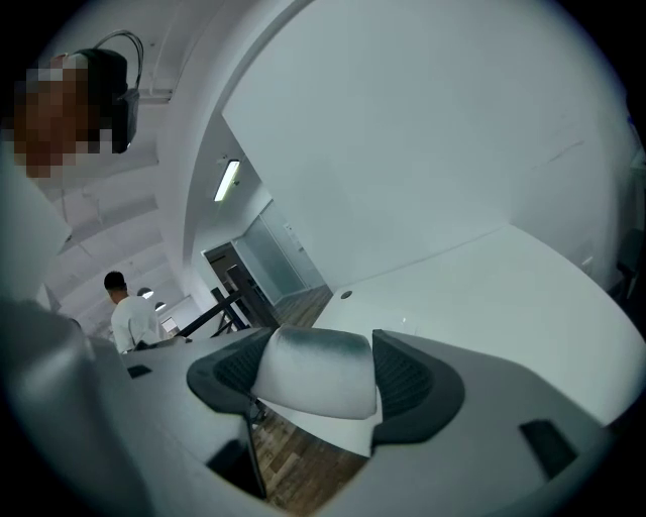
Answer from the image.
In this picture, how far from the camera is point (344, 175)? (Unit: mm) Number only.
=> 550
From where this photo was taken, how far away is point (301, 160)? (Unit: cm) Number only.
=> 59.3
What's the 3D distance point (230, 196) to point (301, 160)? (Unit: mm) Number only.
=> 3709
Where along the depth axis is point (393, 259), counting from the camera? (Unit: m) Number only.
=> 0.610
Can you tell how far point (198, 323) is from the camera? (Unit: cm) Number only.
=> 128.4
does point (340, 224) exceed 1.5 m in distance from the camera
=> no
